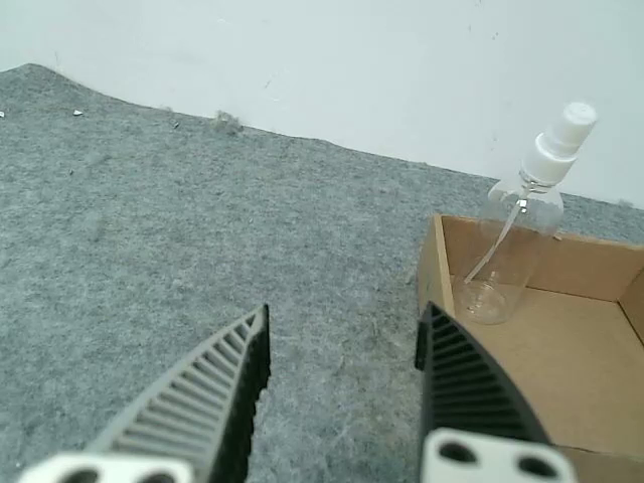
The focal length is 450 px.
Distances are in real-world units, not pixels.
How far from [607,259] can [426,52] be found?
23.3 cm

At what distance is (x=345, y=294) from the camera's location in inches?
11.43

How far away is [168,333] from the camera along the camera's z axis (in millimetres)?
246

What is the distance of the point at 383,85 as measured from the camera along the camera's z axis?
0.441 metres

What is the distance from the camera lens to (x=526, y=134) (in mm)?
429

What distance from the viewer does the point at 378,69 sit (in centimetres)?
43.4

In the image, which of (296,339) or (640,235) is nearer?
(296,339)

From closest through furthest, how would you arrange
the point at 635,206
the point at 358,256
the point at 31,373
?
the point at 31,373
the point at 358,256
the point at 635,206

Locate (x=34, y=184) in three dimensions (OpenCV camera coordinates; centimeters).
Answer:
(-20.9, -4.4, 33.3)

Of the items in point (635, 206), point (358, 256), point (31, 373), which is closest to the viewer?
point (31, 373)

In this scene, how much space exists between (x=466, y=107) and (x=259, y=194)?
21.7 centimetres

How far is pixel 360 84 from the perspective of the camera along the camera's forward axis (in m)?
0.447

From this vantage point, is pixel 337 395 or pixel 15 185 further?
pixel 15 185

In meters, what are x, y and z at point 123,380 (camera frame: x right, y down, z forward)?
(-0.098, 0.067, 0.225)

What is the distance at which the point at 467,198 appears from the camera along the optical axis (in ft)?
1.330

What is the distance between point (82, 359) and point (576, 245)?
0.995 ft

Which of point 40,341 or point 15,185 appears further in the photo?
point 15,185

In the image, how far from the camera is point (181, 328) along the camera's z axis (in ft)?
0.822

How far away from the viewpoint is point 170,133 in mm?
426

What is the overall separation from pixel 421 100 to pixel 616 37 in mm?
161

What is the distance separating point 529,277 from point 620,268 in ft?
0.226

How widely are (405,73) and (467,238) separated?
20.0cm

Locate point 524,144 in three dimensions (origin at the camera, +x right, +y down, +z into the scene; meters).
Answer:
(0.195, -0.096, 0.436)
